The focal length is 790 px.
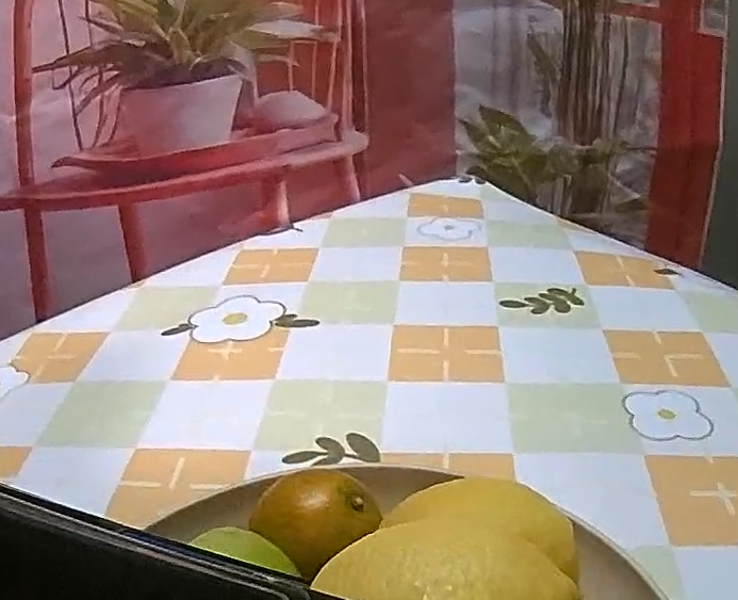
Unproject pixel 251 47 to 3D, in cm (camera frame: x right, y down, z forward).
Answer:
(-14.1, -30.2, 90.6)

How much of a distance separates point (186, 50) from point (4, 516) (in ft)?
2.950

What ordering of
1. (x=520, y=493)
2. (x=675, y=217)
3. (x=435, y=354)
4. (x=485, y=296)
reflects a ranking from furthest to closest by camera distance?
(x=675, y=217) > (x=485, y=296) > (x=435, y=354) > (x=520, y=493)

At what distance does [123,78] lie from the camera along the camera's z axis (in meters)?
0.883

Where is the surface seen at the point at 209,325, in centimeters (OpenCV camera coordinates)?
(-9.0, 1.3, 44.3)

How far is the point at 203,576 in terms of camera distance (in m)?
0.082

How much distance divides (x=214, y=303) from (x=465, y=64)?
0.614 metres

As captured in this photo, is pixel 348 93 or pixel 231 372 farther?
pixel 348 93

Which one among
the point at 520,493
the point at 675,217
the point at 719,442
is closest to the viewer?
the point at 520,493

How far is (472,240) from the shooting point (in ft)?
1.731

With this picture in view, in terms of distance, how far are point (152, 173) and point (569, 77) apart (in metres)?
0.533

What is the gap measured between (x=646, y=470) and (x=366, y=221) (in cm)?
32.0

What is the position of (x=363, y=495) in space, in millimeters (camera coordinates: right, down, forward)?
(-2, 60, 243)

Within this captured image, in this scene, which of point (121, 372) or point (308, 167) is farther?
point (308, 167)

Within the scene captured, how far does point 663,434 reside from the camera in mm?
324

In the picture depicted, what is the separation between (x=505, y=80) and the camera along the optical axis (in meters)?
0.979

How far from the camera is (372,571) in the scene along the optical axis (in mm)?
140

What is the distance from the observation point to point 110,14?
847 mm

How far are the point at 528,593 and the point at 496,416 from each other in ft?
0.701

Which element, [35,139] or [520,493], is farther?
[35,139]

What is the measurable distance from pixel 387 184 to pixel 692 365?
680 mm

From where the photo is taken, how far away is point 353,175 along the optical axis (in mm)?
1003

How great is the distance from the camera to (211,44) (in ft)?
2.928
